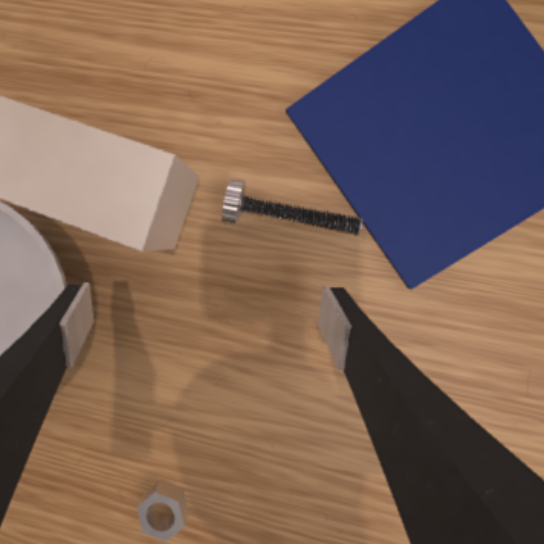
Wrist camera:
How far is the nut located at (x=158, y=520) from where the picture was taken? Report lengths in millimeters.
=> About 186 mm.
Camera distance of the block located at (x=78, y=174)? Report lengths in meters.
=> 0.130 m, roughly.
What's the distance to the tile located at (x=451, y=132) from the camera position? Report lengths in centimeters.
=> 17.3 cm or so.
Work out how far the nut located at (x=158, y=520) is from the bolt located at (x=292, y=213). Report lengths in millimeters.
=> approx 149 mm
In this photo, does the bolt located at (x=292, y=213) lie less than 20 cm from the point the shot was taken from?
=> yes
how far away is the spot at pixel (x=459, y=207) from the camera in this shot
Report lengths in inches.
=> It's 6.9 in away.
